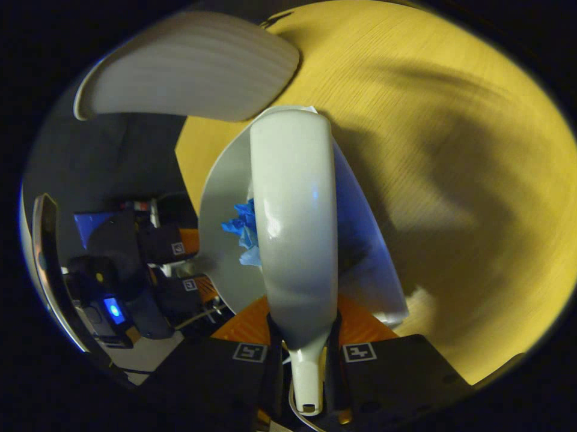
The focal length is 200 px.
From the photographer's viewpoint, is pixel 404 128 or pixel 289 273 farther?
pixel 404 128

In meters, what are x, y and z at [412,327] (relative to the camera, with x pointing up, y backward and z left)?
(-0.121, -0.125, -0.116)

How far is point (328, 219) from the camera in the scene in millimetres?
80

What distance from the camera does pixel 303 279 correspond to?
0.268 ft

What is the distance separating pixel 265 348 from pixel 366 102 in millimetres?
203

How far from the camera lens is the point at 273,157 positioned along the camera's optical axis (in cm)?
7.8

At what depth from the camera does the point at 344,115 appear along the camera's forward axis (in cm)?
14.5

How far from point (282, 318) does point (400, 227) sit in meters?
0.113

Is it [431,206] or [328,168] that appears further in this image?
[431,206]

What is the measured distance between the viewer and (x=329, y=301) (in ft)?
0.276

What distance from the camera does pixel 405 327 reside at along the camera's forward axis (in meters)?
0.130

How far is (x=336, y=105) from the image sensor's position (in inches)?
5.78

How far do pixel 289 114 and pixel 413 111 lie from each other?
0.360ft

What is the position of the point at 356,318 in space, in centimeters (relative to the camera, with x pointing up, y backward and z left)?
(-6.7, -9.0, -3.8)

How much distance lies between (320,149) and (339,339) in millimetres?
102

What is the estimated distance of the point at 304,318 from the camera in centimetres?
8.5
